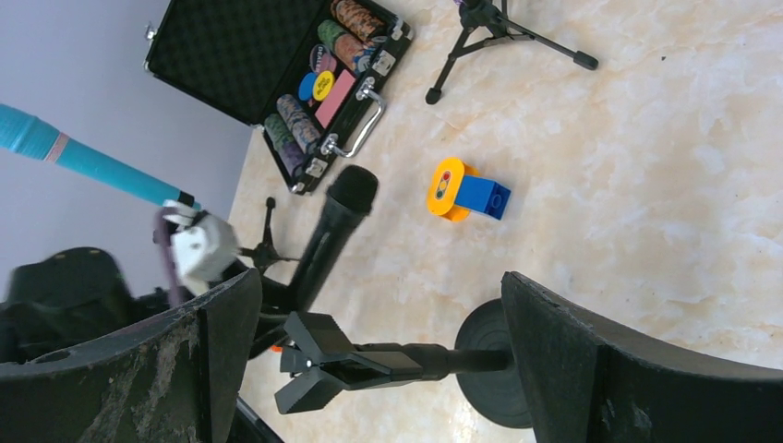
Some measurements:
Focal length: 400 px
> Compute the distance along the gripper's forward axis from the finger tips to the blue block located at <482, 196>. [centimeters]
Roughly 18.5 cm.
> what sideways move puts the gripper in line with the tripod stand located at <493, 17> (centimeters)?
Should be 10.5 cm to the right.
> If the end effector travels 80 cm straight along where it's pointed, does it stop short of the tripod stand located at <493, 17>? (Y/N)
N
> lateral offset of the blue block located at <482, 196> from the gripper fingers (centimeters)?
Maybe 9.1 cm to the right.
